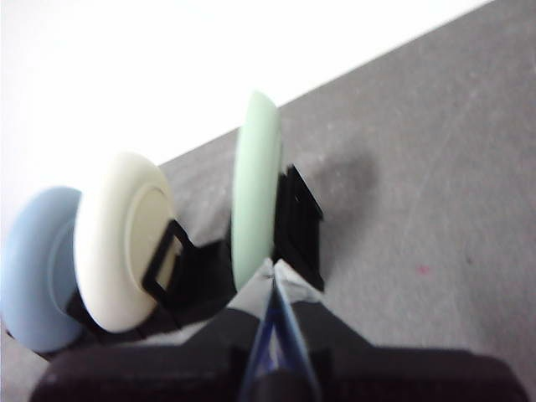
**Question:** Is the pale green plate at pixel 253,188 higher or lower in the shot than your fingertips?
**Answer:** In the shot, the pale green plate at pixel 253,188 appears higher than the fingertips.

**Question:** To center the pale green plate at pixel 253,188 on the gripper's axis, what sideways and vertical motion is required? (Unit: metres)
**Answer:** In the tool frame, pointing the fingers straight at the pale green plate at pixel 253,188 calls for a shift of 0.016 m to the left and 0.023 m down.

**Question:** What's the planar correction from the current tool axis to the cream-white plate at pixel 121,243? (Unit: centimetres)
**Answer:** You'd move 14.5 cm to the left and 9.7 cm down.

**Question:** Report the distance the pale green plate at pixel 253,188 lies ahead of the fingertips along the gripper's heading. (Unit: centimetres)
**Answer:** Around 15.3 cm forward.

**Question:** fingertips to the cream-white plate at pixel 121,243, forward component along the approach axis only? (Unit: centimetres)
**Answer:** 20.7 cm from the fingertips.

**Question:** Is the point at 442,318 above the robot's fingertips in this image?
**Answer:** No.

